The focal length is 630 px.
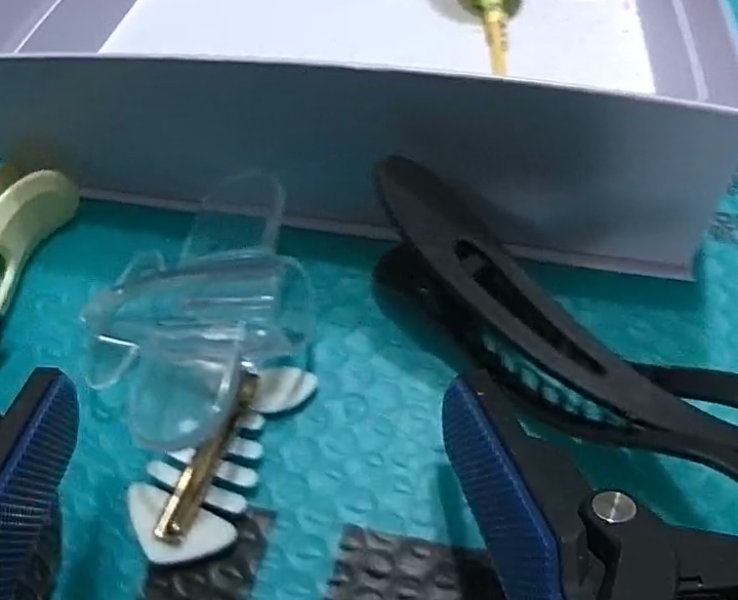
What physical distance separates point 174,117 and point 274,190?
3.2 centimetres

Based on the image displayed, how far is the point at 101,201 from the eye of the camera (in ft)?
0.605

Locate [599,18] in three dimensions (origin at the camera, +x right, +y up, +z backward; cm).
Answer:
(9.2, 10.2, -21.3)

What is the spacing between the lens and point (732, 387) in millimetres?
112

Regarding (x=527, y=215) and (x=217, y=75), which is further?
(x=527, y=215)

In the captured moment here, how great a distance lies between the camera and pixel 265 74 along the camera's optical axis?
12.9 centimetres

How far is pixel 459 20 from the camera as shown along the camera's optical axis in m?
0.216

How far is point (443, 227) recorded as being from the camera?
0.137 m

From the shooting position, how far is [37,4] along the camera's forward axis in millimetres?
182

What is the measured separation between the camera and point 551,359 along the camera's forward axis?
0.130m

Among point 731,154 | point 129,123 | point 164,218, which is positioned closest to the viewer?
point 731,154

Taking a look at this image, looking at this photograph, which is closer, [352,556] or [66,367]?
[352,556]

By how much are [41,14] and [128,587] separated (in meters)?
0.188

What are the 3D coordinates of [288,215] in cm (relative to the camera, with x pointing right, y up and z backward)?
(-2.2, 2.3, -17.1)

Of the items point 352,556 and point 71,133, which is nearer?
point 352,556

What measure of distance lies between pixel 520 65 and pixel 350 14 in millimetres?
69

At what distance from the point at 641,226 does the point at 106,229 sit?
0.151 meters

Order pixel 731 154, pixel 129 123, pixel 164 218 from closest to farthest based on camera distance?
pixel 731 154 → pixel 129 123 → pixel 164 218

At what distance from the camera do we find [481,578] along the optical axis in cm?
12.6

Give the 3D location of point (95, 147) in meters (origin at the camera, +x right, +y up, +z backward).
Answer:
(-0.077, 0.043, -0.163)

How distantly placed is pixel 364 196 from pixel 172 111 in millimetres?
53

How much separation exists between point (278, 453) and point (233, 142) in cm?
7.6

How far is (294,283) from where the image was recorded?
0.150 metres
